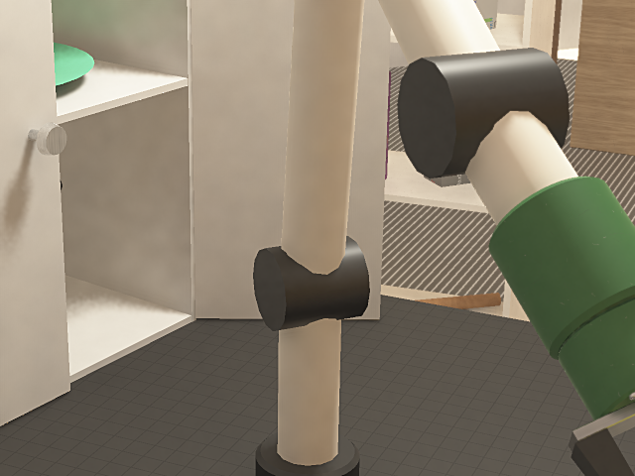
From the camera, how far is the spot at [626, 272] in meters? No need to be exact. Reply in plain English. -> Relative to the camera, the spot at [626, 272] sits at a depth of 0.6 metres.
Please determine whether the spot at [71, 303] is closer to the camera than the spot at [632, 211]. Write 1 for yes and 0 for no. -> 1
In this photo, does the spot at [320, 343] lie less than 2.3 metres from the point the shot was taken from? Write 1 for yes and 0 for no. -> 1
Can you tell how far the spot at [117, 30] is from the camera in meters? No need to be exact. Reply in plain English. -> From the lens, the spot at [117, 30] is about 1.4 metres away.
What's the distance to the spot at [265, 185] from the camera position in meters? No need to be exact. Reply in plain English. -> The spot at [265, 185] has a depth from the camera of 1.4 metres.
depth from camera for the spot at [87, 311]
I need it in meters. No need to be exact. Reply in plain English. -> Seen from the camera, the spot at [87, 311] lies at a depth of 1.4 metres.
